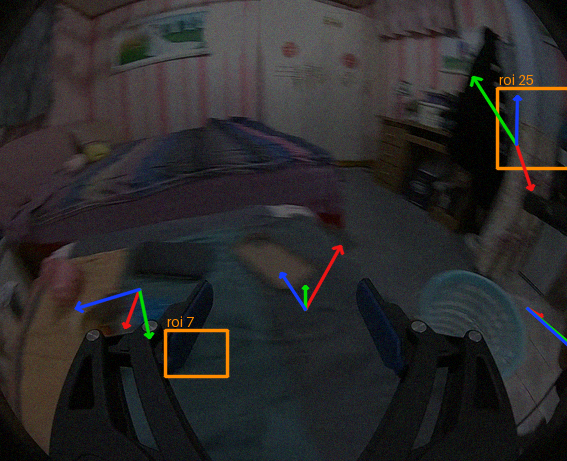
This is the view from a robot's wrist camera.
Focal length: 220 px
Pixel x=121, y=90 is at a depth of 175.9 centimetres.
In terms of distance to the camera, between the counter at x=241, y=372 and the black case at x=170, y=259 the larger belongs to the black case.
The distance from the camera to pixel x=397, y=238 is 131.2 centimetres.
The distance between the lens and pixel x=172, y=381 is 18.6 centimetres.
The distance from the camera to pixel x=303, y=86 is 199.9 centimetres.
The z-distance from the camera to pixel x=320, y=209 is 108.4 centimetres.
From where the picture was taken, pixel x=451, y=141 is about 112.2 centimetres away.
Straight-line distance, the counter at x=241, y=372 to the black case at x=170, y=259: 23.4 centimetres.
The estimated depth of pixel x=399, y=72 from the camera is 192.9 centimetres.
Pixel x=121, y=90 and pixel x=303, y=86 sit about 223.8 centimetres from each other.
